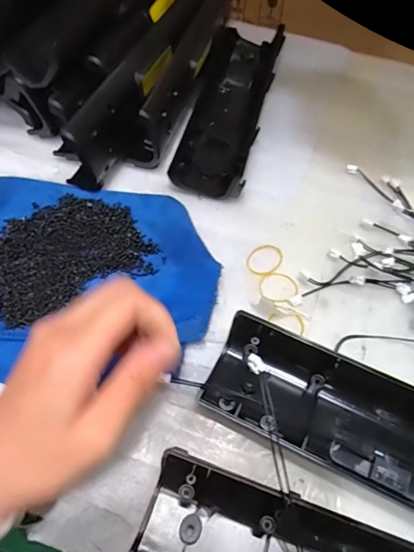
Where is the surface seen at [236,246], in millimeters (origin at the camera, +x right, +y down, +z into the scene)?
(25, -26, 367)

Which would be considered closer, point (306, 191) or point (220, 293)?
point (220, 293)

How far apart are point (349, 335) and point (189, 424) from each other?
13.9cm

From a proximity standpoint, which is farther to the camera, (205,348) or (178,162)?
(178,162)

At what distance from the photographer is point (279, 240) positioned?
37.5 cm

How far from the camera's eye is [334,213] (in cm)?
39.1

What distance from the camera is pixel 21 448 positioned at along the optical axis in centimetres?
19.1

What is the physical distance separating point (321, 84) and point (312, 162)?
12.9cm

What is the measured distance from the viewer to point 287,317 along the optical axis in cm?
33.7

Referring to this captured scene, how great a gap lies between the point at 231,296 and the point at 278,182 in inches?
5.24

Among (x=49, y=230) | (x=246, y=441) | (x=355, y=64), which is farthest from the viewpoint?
(x=355, y=64)

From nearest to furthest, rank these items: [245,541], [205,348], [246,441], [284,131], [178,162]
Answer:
[245,541] → [246,441] → [205,348] → [178,162] → [284,131]

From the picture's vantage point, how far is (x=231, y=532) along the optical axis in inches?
10.31

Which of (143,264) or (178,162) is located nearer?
(143,264)

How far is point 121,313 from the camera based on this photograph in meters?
0.21

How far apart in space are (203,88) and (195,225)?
0.17m

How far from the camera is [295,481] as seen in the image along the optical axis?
0.908 ft

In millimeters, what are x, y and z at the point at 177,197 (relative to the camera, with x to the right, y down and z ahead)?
(-27, -71, 389)

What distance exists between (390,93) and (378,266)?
0.828ft

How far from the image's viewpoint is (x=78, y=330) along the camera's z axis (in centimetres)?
20.0

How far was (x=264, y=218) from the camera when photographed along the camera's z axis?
38.7 cm

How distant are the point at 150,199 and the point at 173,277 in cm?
8.2

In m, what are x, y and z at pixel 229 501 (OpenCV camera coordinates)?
(0.016, 0.163, 0.308)
